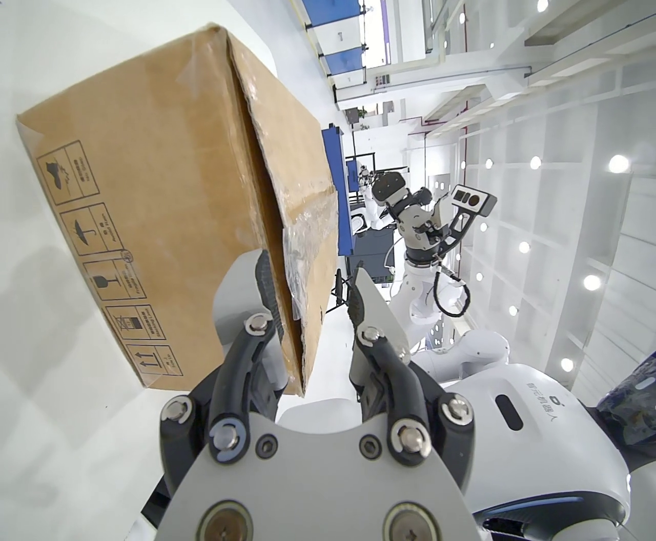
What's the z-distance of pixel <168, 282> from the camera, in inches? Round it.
roughly 7 in
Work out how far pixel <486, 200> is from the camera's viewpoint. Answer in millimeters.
roughly 367 mm
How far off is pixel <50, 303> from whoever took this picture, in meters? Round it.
roughly 0.16 m
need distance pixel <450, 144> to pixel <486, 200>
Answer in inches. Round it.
roughly 303 in
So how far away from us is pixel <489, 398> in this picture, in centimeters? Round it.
roughly 45 cm
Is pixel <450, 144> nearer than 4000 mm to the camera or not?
nope
